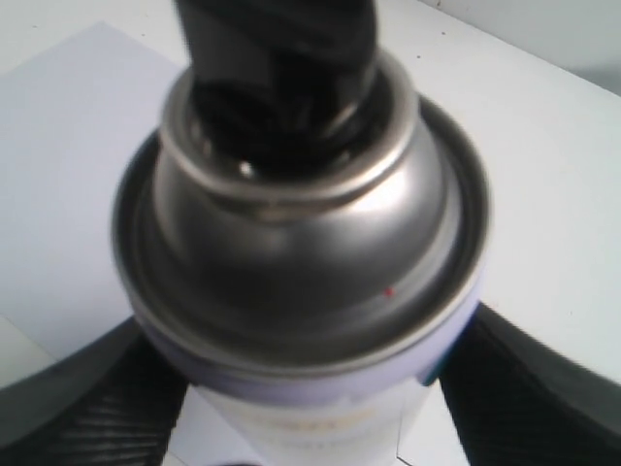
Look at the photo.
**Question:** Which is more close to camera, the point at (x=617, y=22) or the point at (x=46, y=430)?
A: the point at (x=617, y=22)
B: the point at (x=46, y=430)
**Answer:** B

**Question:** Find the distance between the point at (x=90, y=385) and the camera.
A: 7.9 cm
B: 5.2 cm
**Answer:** A

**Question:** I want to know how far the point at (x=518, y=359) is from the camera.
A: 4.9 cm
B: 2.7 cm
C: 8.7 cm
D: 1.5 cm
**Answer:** C

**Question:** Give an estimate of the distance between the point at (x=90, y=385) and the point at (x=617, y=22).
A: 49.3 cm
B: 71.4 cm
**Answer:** A

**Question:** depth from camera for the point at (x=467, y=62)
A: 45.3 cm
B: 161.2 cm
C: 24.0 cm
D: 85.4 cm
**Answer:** A

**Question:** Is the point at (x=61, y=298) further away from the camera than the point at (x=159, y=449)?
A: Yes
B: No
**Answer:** A

